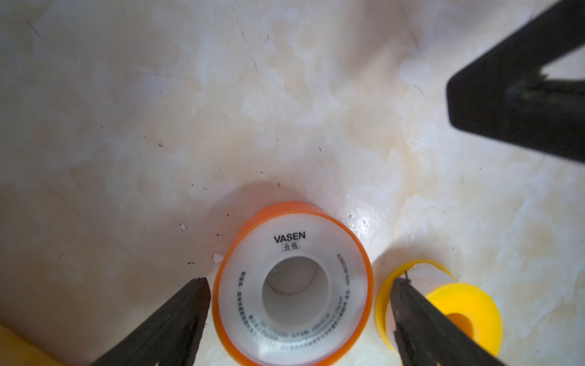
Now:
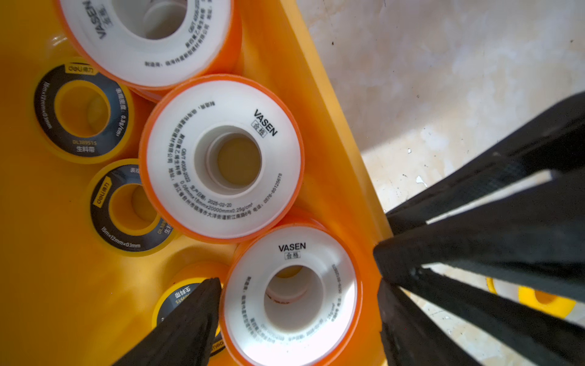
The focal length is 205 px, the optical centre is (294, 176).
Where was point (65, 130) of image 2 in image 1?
out of view
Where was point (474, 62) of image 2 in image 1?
[232, 53]
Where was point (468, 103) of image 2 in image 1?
[248, 117]
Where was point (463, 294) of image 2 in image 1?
moved
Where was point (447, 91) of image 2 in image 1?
[206, 116]
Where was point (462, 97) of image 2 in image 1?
[234, 113]
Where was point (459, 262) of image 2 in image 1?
moved
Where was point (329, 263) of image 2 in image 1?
moved
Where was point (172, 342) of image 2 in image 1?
on the gripper
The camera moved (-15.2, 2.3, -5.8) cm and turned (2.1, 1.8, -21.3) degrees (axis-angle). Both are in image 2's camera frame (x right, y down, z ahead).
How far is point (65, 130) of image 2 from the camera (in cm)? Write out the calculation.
Same point in image 1: out of view, so can't triangulate
Estimated depth ~ 11.0 cm
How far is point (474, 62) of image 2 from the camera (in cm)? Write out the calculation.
Same point in image 1: (232, 53)
Lens distortion: small, but non-square pixels can throw off triangulation
Estimated depth ~ 16.0 cm
